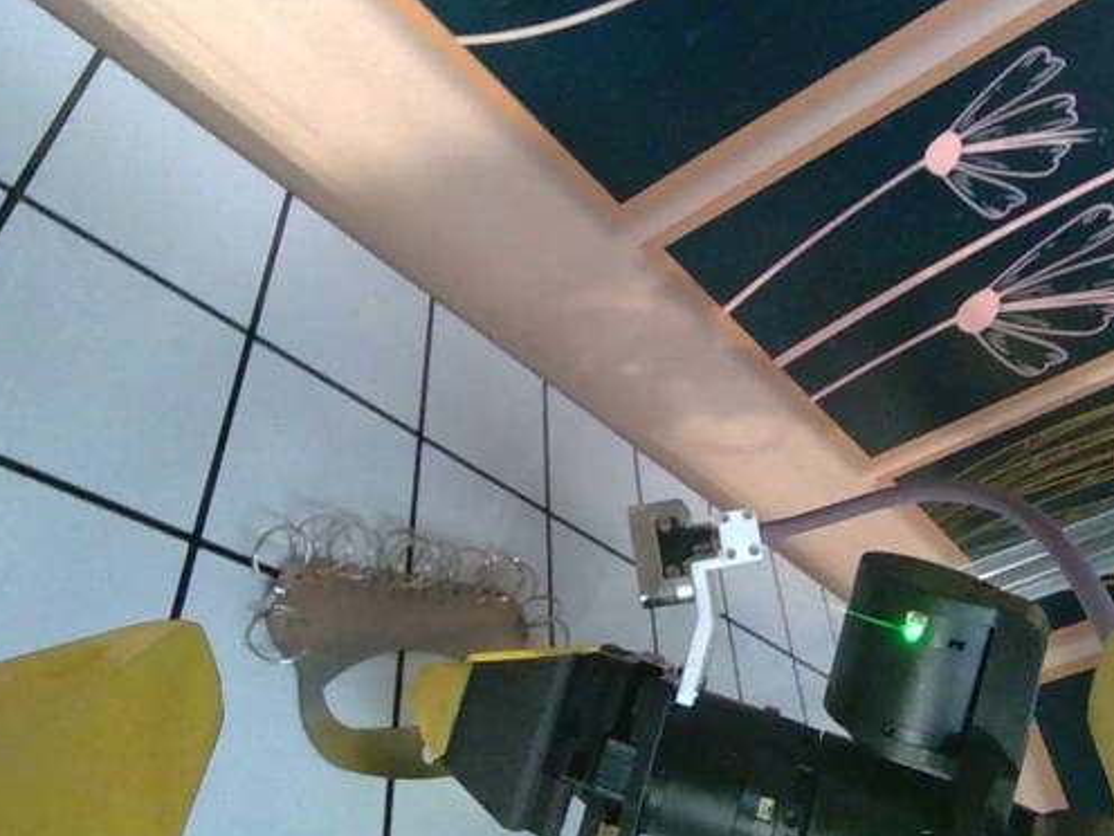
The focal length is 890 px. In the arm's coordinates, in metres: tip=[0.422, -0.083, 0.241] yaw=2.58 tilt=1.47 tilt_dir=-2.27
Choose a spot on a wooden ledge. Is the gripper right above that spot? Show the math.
Wooden ledge: pixel (378, 183)
Going straight down, the gripper lands: below the picture
Error right in the picture ≈ 0.019 m
Error up in the picture ≈ 0.384 m
Picture right, in the arm's axes = (cos(yaw), sin(yaw)) = (cos(2.58), sin(2.58)) = (-0.846, 0.533)
Picture up, in the arm's axes = (-sin(yaw), cos(yaw)) = (-0.533, -0.846)
Move = error right · picture right + error up · picture up = 0.019 · (-0.846, 0.533) + 0.384 · (-0.533, -0.846) = (-0.221, -0.315) m
Target = tip + move = (0.422, -0.083) + (-0.221, -0.315) = (0.201, -0.398) m
Length of the move = √((-0.221)² + (-0.315)²) = 0.385 m
Lined up (within 0.02 m)? 0.385 ≥ 0.02, so no
